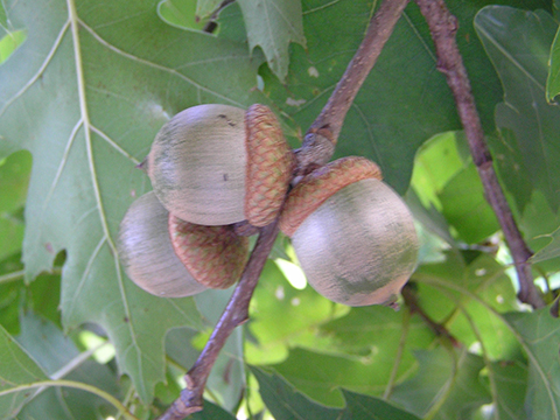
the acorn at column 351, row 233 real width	20 millimeters.
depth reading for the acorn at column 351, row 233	133 millimeters.
